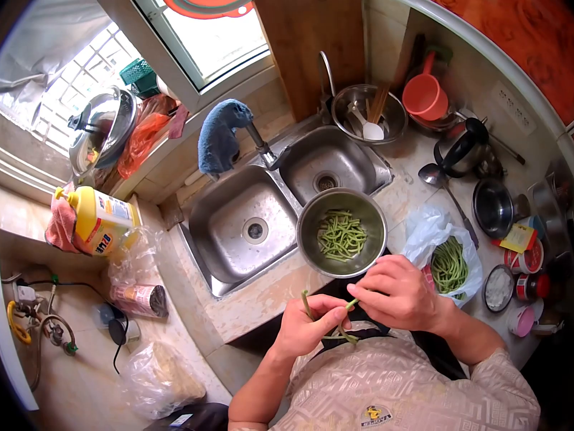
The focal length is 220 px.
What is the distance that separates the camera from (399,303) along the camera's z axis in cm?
22.7

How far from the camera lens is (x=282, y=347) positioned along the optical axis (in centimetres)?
26.3

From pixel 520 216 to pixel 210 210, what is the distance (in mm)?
1113

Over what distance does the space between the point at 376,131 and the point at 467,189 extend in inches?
13.98

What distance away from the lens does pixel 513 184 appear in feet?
1.326

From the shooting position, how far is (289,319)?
0.274 m

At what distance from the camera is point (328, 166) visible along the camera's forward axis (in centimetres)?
83.6

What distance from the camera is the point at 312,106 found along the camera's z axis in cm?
65.5

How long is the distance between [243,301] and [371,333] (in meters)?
0.399

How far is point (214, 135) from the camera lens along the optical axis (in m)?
0.389

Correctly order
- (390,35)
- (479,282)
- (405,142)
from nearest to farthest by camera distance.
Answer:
(479,282)
(390,35)
(405,142)

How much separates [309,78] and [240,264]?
0.705 m

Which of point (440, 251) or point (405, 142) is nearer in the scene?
point (440, 251)

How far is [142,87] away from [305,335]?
2.702 ft

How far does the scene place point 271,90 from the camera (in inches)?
24.78

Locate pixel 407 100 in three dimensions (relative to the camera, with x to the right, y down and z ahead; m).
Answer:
(0.387, -0.380, 0.572)

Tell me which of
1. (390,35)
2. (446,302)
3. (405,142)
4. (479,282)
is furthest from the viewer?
(405,142)

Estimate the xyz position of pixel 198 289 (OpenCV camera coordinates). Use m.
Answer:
(-0.298, 0.244, 0.667)

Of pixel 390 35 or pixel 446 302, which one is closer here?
pixel 446 302

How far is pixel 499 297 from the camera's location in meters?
0.382

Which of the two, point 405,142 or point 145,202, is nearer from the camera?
point 405,142

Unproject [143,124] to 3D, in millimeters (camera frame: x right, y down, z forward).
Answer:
(-447, -277, 533)

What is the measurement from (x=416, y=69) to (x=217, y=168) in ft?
2.336
